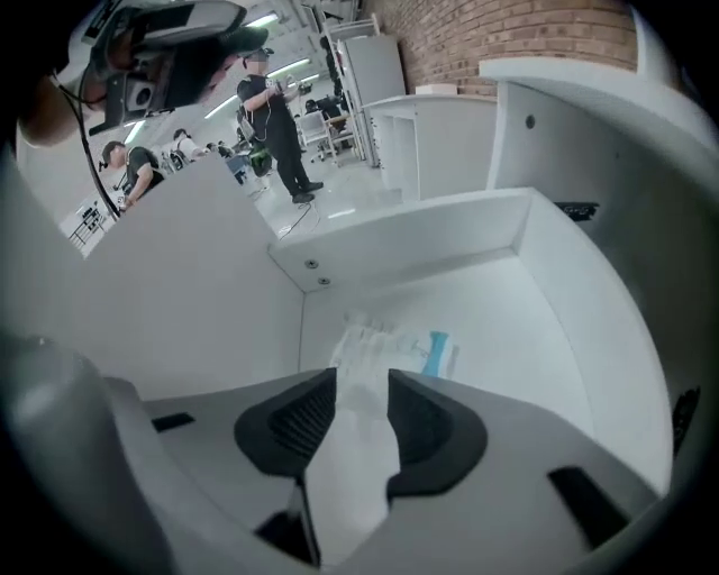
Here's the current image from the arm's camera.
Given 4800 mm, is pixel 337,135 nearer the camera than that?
Yes.
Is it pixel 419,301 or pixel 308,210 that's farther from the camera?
Pixel 308,210.
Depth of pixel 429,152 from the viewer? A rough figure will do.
555 mm.
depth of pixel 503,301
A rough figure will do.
156 mm.
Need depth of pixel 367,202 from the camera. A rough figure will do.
1493 mm.
